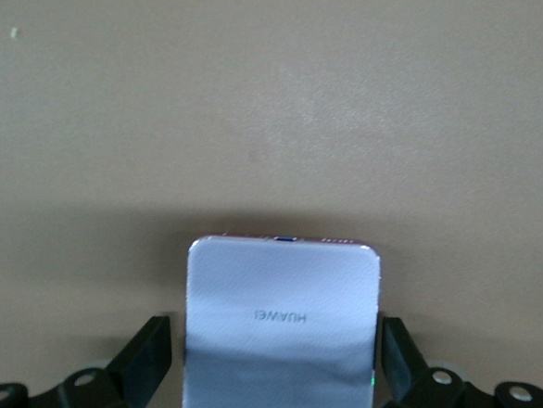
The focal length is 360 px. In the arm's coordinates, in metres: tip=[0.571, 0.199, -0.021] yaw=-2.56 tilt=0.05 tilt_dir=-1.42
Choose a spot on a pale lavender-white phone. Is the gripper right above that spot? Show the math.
Pale lavender-white phone: pixel (283, 321)
Going straight down, the gripper lands at: (276, 325)
Error right in the picture ~ 0.004 m
Error up in the picture ~ 0.013 m
Picture right, in the arm's axes = (cos(yaw), sin(yaw)) = (cos(-2.56), sin(-2.56)) = (-0.836, -0.549)
Picture up, in the arm's axes = (-sin(yaw), cos(yaw)) = (0.549, -0.836)
Move = error right * picture right + error up * picture up = 0.004 * (-0.836, -0.549) + 0.013 * (0.549, -0.836) = (0.004, -0.013) m
New position = tip + move = (0.571, 0.199) + (0.004, -0.013) = (0.575, 0.186) m
Length of the move = sqrt(0.004**2 + (-0.013)**2) = 0.014 m
Lined up (within 0.02 m)? 0.014 < 0.02, so yes
